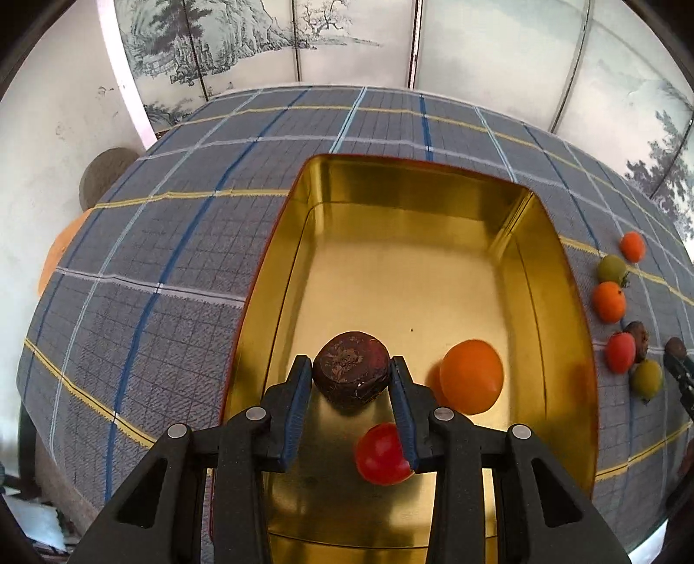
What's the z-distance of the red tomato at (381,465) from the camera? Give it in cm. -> about 9.8 centimetres
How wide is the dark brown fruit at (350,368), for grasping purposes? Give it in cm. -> about 3.6 centimetres
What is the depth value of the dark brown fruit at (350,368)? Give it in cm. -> about 11.1 centimetres
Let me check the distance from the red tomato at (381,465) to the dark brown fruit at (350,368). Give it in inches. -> about 1.8 inches
